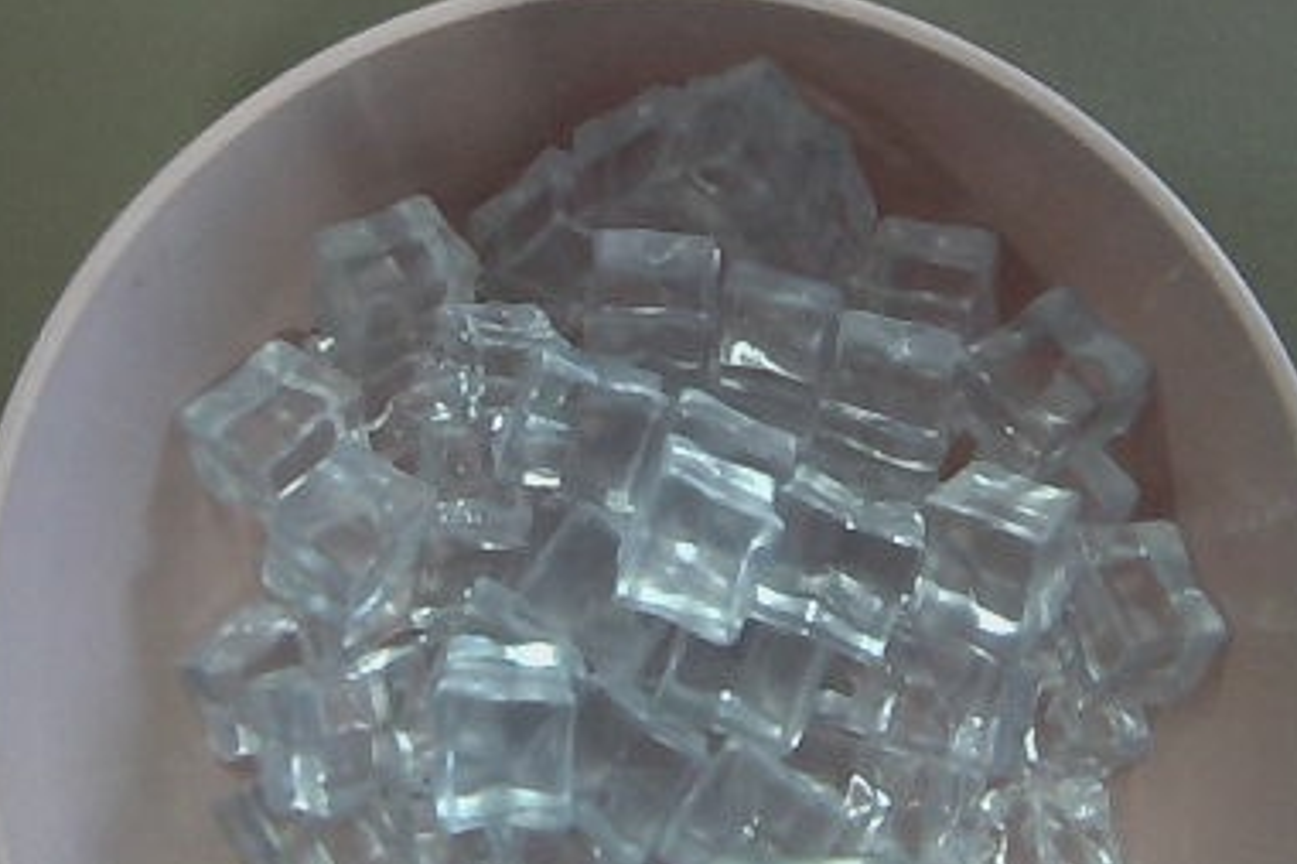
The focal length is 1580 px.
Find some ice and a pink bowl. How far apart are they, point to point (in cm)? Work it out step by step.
Ice: pixel (274, 418), depth ~ 27.9 cm
Pink bowl: pixel (100, 565), depth ~ 26.1 cm
Difference across the image ~ 3.3 cm
Depth difference = 27.9 - 26.1 = 1.8 cm
Distance = sqrt(difference across the image**2 + depth difference**2) = sqrt(3.3**2 + 1.8**2) = 3.8 cm
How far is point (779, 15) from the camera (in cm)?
23.4
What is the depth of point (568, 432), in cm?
26.7
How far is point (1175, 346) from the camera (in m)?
0.248
